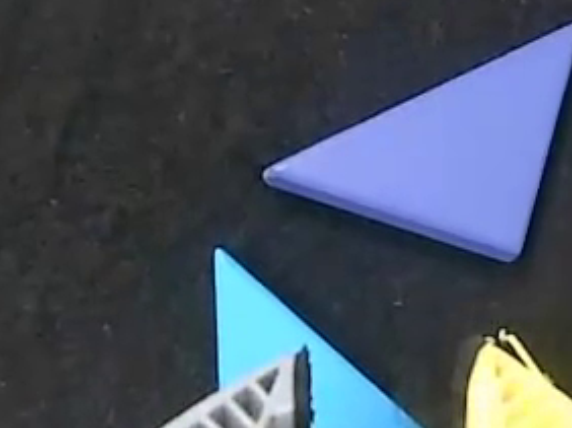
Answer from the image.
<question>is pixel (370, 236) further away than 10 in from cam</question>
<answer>no</answer>
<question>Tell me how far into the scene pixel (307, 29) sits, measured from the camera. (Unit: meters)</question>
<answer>0.178 m</answer>
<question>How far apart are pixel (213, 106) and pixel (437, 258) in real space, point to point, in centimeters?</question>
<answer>5.0 cm</answer>
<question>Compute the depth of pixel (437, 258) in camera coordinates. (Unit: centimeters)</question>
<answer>16.7 cm</answer>
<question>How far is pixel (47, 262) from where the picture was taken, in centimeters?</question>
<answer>16.6 cm</answer>
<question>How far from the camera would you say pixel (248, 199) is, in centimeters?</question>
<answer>16.9 cm</answer>
